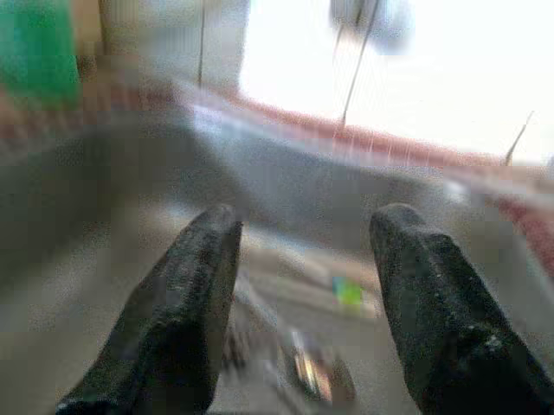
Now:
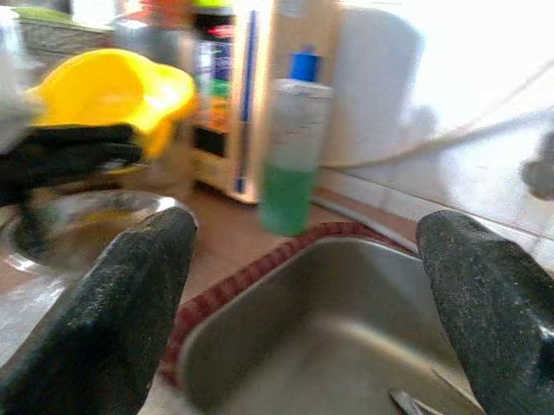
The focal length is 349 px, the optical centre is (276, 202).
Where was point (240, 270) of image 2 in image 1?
out of view
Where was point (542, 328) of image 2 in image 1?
on the gripper
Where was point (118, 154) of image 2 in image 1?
out of view
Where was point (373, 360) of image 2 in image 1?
hidden
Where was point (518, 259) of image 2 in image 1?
on the gripper
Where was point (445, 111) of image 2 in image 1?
out of view
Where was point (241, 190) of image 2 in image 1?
out of view
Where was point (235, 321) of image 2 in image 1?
out of view
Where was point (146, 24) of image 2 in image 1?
out of view
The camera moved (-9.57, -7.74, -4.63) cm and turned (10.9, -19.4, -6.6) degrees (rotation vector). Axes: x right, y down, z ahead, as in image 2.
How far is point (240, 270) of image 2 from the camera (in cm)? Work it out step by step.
Same point in image 1: out of view, so can't triangulate
Depth ≈ 33.5 cm
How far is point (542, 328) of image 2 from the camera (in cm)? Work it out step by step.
Same point in image 1: it moves with the camera, so can't triangulate
Depth ≈ 5.6 cm
